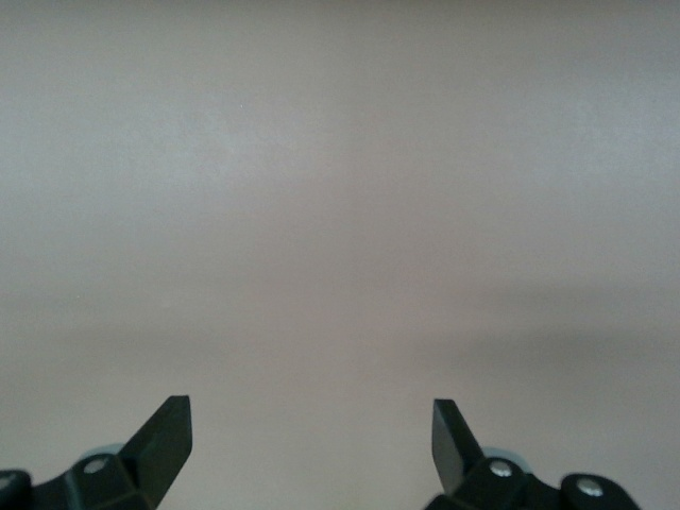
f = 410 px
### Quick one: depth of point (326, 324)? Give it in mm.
593 mm

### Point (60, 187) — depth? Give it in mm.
593 mm

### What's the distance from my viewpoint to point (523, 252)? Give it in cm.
55.6 cm

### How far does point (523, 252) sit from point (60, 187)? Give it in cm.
66.4 cm

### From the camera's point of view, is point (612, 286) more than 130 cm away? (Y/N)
N

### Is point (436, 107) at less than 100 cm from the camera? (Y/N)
Y

